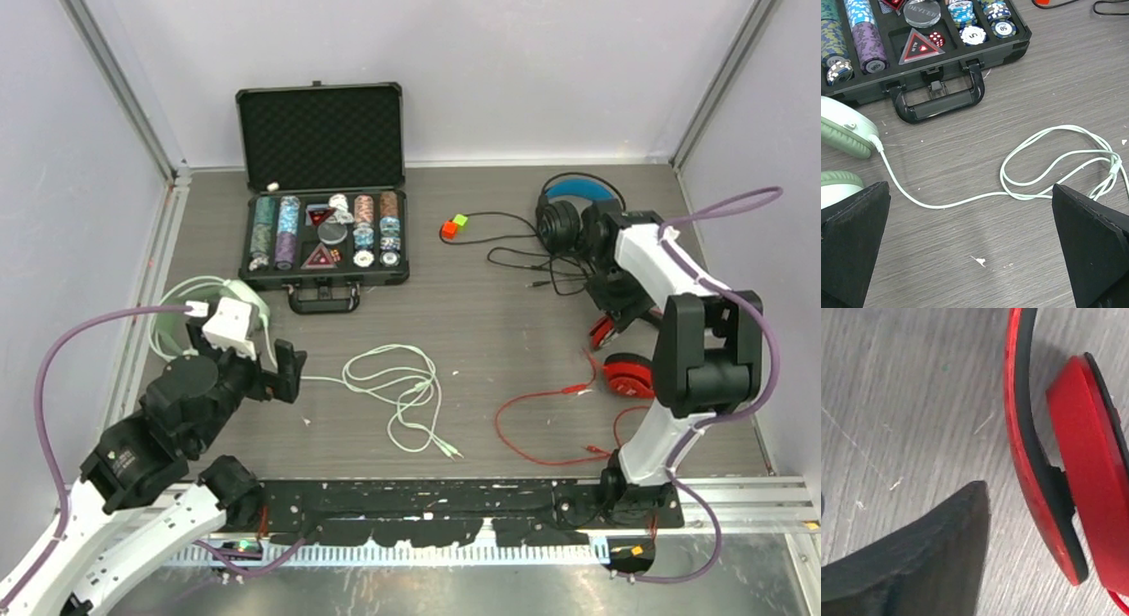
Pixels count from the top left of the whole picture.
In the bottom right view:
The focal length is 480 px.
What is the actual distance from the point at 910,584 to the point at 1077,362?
88 millimetres

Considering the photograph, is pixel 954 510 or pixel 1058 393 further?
pixel 1058 393

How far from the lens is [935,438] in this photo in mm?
209

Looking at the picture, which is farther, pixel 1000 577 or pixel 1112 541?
pixel 1000 577

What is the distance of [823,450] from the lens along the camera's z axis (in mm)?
215

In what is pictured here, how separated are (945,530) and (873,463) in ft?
0.379

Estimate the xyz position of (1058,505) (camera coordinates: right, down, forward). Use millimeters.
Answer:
(27, 14, 155)

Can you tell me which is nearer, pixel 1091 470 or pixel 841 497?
pixel 1091 470

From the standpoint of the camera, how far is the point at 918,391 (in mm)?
201

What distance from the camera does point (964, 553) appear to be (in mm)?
116

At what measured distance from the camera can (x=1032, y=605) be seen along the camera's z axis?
0.245m

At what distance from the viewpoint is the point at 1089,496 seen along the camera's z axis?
0.472 feet

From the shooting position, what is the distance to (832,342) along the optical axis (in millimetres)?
195

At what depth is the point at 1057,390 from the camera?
14.9 cm

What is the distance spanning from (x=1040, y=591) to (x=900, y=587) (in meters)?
0.174

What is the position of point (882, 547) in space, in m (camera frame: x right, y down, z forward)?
(-0.018, 0.017, 0.102)

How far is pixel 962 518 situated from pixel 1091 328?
107mm
